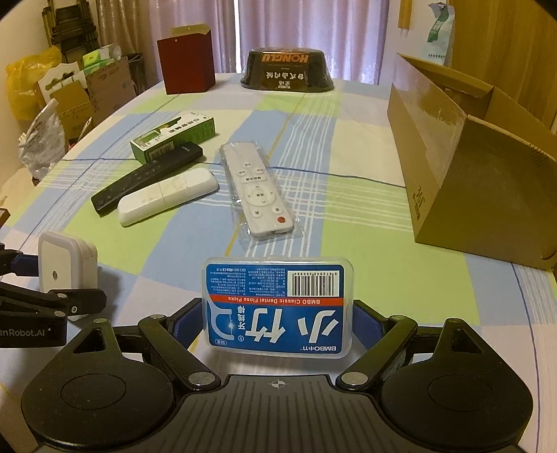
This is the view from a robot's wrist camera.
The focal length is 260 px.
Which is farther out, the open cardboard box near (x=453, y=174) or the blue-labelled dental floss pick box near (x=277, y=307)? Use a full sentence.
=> Of the open cardboard box near (x=453, y=174) and the blue-labelled dental floss pick box near (x=277, y=307), the one with the larger depth is the open cardboard box.
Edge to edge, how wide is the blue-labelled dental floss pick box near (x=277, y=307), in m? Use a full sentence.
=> To fit around the blue-labelled dental floss pick box near (x=277, y=307), the fingers should spread 0.047 m.
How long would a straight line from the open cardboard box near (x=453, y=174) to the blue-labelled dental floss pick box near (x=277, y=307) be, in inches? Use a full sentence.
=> The segment joining the open cardboard box near (x=453, y=174) and the blue-labelled dental floss pick box near (x=277, y=307) has a length of 6.3 in.
